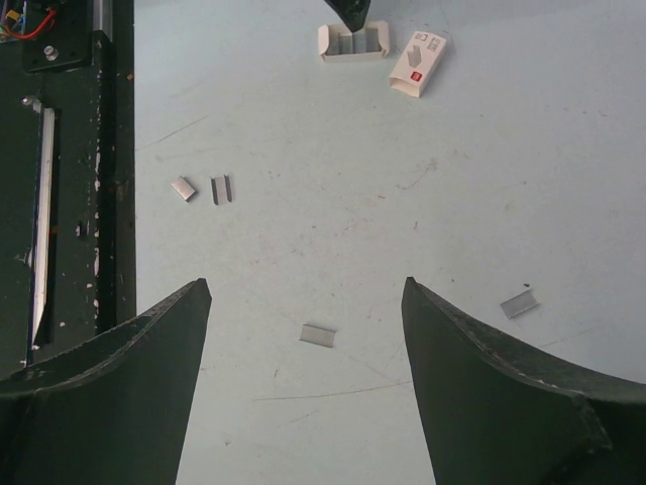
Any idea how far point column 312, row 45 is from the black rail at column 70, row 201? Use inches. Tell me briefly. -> 10.7 inches
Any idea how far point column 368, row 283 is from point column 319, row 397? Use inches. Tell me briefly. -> 3.8 inches
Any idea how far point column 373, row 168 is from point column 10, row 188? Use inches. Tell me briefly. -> 13.4 inches
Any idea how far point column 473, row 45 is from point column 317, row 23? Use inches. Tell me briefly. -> 5.9 inches
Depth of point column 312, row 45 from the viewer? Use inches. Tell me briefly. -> Looks like 16.5 inches.
